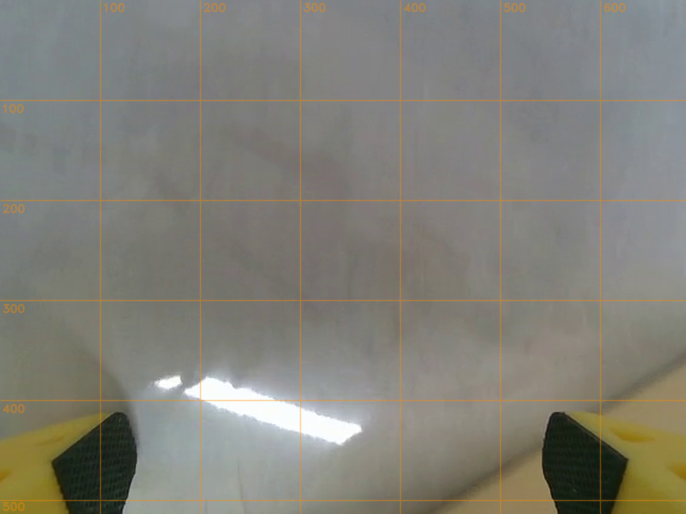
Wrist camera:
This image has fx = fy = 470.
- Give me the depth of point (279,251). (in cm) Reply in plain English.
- Approximately 9.2cm.
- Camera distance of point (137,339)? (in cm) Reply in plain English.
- Depth: 9.0cm.
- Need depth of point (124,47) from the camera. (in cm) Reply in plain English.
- Maybe 7.6cm.
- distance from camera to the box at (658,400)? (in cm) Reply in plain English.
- Depth: 12.5cm.
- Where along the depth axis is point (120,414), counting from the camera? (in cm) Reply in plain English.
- Roughly 8.8cm from the viewpoint.
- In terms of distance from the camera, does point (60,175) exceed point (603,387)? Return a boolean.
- False
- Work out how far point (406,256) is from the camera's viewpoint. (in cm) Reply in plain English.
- It's roughly 9.8cm from the lens.
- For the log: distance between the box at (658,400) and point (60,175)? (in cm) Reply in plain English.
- That's roughly 14.9cm.
